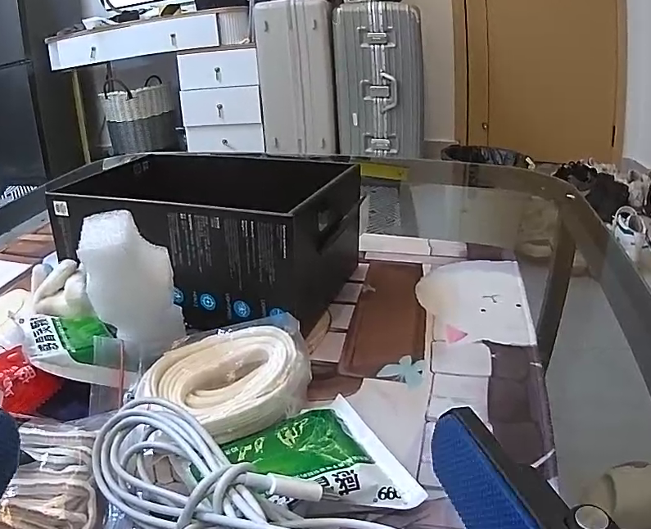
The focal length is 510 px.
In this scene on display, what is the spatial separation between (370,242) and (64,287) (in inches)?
9.25

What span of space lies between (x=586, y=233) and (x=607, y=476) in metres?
0.31

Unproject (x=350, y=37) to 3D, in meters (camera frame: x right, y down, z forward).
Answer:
(0.126, -0.869, 1.804)

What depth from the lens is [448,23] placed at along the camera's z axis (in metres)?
2.18

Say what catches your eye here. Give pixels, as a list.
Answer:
- cable [268, 514]

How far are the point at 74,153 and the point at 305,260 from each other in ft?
8.05

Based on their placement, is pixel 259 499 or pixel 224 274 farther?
pixel 224 274

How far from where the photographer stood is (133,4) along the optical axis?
7.035 ft

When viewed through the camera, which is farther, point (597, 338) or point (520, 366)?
point (597, 338)

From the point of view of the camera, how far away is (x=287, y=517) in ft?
0.48

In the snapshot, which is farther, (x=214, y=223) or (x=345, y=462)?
(x=214, y=223)

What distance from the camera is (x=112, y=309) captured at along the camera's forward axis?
0.704ft

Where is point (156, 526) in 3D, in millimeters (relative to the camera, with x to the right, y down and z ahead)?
(-52, 86, 141)

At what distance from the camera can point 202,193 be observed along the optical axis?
0.38m

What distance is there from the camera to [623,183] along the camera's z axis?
175.2 centimetres

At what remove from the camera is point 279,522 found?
0.474ft

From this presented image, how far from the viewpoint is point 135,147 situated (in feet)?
6.95

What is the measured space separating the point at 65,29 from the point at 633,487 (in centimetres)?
253.1
